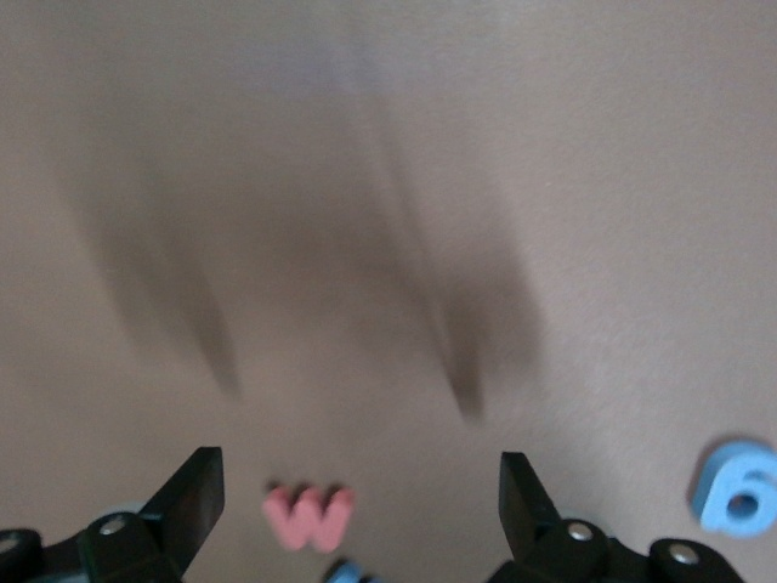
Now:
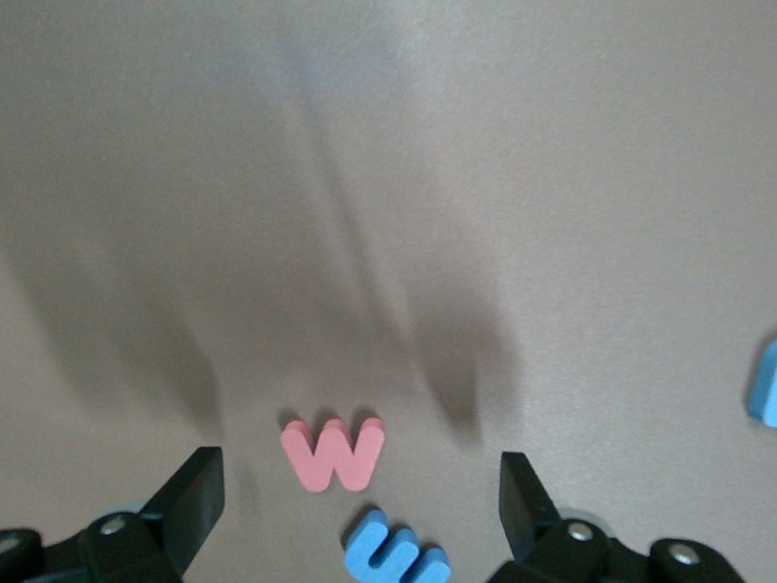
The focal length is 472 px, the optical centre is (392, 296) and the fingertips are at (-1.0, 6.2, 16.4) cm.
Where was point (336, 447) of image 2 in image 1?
[309, 517]
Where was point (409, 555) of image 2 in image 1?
out of view
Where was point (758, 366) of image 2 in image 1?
[701, 470]
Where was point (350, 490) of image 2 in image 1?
[321, 552]
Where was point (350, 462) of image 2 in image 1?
[321, 529]
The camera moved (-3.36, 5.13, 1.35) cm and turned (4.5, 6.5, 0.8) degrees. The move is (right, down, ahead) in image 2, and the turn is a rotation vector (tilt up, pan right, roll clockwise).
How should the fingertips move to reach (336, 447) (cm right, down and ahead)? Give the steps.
In image 1: (309, 517)
Lens distortion: small
Corrected for the turn = (309, 517) rotated by (-4.5, -6.5, -0.8) degrees = (251, 573)
Disparity in y = 573 - 447 = 126 px
Pixels from centre = 573 - 296 = 277 px
Depth = (focal length · move down - pixels from centre · move ahead) / disparity = (472 · 5.13 - 277 · 1.35) / 126 = (2421.36 - 373.95) / 126 = 2047.41 / 126 = 16.2 cm
Right of the camera = (x - centre x) · depth / focal length = (336 - 392) · 16.2 / 472 = -1.9 cm
Down from the camera = (y - centre y) · depth / focal length = (447 - 296) · 16.2 / 472 = 5.2 cm
From the fingertips = (right, down, depth) - fingertips = (-1.9, 5.2, 16.2) - (-1.0, 6.2, 16.4) = (-0.9, -1.0, -0.2) cm
Between the fingers? maybe
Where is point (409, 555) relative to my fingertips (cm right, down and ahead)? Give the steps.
In image 1: out of view, so can't triangulate
Depth by eye ≈ 17.0 cm
Right of the camera = (x - centre x) · depth / focal length = (409 - 392) · 17.0 / 472 = 0.6 cm
Down from the camera = (y - centre y) · depth / focal length = (555 - 296) · 17.0 / 472 = 9.3 cm
From the fingertips = (right, down, depth) - fingertips = (0.6, 9.3, 17.0) - (-1.0, 6.2, 16.4) = (1.6, 3.1, 0.6) cm
Between the fingers? no
